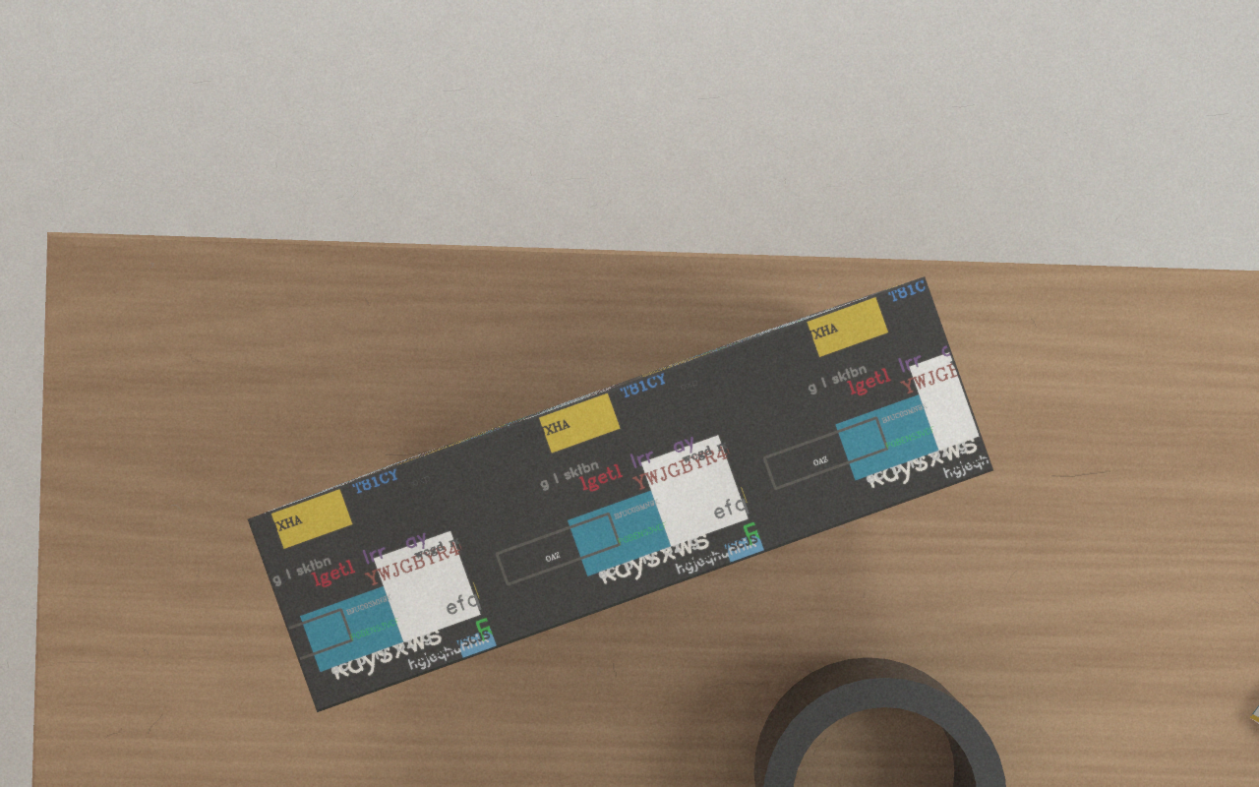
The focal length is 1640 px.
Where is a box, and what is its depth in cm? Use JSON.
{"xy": [620, 493], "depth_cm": 44.9}
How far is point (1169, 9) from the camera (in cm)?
143.5
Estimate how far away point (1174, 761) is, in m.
0.722
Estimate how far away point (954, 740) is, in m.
0.687
